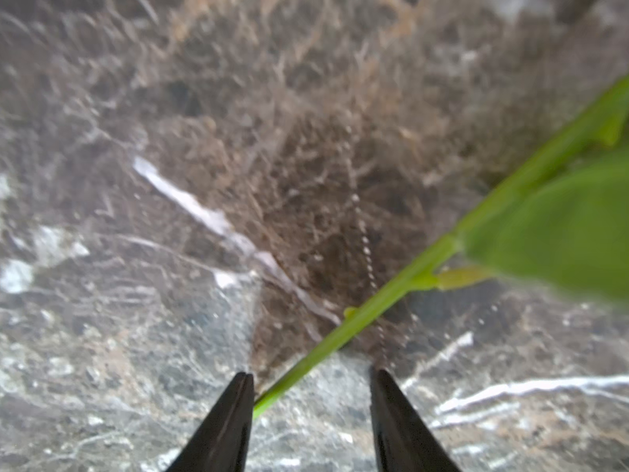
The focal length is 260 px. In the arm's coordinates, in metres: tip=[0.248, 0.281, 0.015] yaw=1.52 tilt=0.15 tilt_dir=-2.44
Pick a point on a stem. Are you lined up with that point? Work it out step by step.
Stem: at (382, 297)
Where the gripper would land: (310, 372)
Gap right in the image ~ 0.023 m
Gap up in the image ~ 0.032 m
Image right, in the arm's axes = (cos(yaw), sin(yaw)) = (cos(1.52), sin(1.52)) = (0.051, 0.999)
Image up, in the arm's axes = (-sin(yaw), cos(yaw)) = (-0.999, 0.051)
Move = gap right * image right + gap up * image up = 0.023 * (0.051, 0.999) + 0.032 * (-0.999, 0.051) = (-0.031, 0.025) m
Goal = tip + move = (0.248, 0.281) + (-0.031, 0.025) = (0.217, 0.306) m
Length of the move = sqrt((-0.031)**2 + 0.025**2) = 0.040 m
Lined up (within 0.02 m)? 0.040 >= 0.02, so no
